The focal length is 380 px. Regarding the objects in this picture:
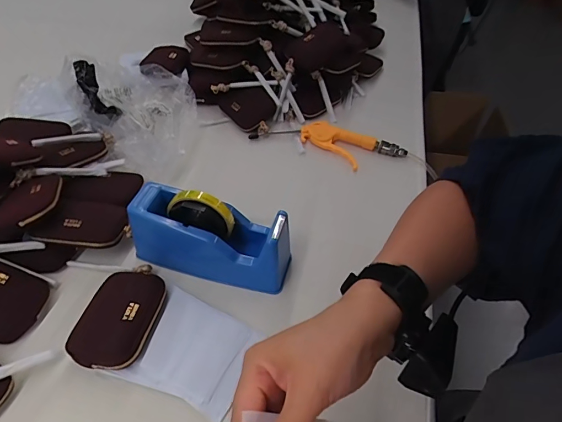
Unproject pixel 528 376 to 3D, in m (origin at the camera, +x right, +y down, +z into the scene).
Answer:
(0.169, 0.113, 0.260)

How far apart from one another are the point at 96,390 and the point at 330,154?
0.500 meters

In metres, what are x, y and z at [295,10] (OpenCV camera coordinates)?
(0.030, -0.411, 0.783)

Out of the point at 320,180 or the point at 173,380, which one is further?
the point at 320,180

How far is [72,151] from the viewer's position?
0.595 m

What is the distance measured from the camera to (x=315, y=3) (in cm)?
82.0

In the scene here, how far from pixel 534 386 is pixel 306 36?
2.334ft

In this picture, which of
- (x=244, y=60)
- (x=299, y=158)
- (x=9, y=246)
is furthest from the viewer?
(x=244, y=60)

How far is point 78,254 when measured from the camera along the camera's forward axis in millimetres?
519

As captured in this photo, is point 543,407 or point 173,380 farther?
point 173,380

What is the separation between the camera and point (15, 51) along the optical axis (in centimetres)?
117.4

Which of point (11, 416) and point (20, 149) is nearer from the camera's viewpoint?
point (11, 416)

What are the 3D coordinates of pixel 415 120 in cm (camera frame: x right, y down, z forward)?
(38.4, -26.0, 109.6)

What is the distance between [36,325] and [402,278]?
0.428 meters

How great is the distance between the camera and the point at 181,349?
17.18 inches

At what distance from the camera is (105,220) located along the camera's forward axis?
54.0 centimetres

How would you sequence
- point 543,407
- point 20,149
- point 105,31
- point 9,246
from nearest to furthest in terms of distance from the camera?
point 543,407, point 9,246, point 20,149, point 105,31

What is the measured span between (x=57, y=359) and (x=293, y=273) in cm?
29.2

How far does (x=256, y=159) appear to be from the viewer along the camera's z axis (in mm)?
663

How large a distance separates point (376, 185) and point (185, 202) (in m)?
0.359

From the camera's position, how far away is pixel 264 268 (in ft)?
1.540

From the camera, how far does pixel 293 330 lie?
26.5 centimetres

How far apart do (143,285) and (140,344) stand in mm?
73
